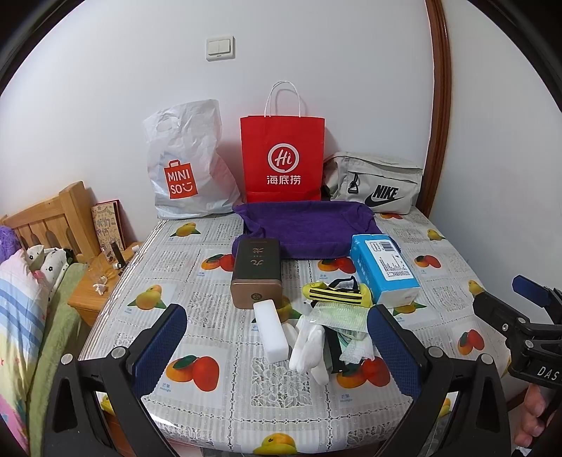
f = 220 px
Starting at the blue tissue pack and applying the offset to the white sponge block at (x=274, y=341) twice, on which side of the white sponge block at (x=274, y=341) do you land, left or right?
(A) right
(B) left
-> (B)
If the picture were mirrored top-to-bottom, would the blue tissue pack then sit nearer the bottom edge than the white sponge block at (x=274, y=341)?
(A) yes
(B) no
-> (A)
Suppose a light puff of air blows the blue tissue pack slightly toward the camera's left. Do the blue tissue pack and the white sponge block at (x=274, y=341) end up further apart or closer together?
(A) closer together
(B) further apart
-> (A)
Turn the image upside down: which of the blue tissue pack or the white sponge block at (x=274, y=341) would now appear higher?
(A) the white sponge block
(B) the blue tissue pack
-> (A)
